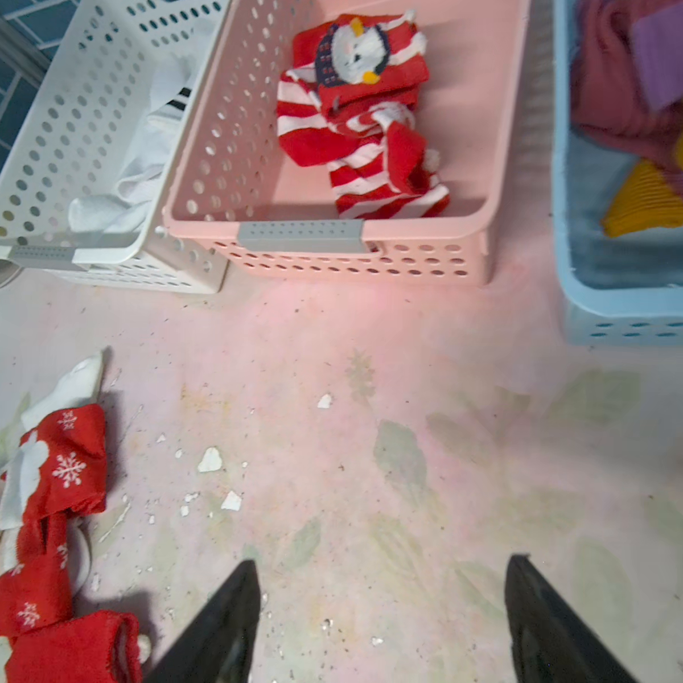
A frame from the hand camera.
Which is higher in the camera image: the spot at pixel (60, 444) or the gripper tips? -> the spot at pixel (60, 444)
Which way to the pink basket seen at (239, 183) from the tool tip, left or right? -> left
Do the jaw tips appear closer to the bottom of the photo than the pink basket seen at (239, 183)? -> yes
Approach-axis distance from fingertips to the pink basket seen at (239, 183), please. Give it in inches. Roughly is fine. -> 10 inches
